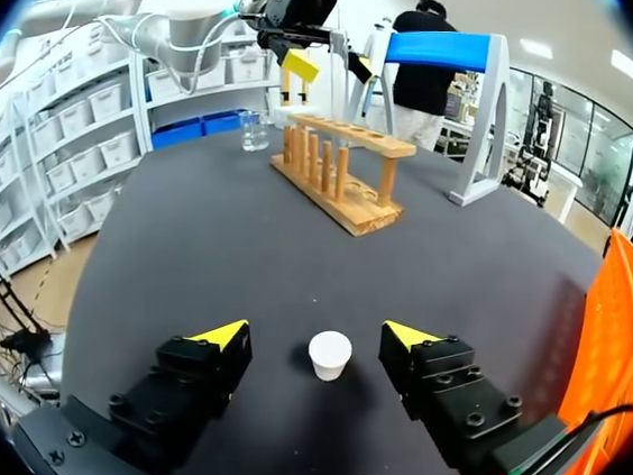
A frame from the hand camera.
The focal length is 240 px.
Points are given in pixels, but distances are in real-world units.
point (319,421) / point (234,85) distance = 77 inches
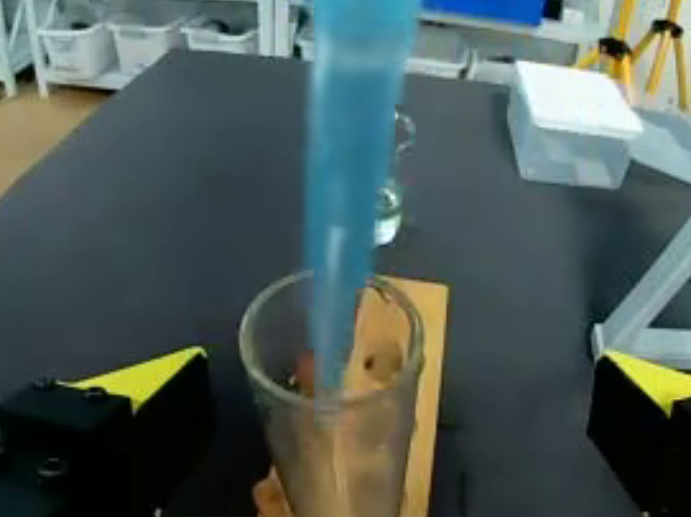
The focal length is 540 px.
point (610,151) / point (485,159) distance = 5 inches
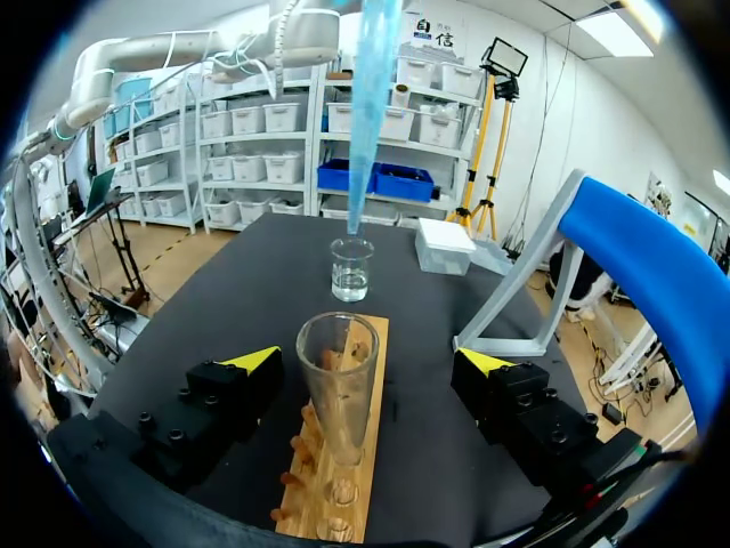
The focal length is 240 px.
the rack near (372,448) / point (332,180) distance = 69 inches
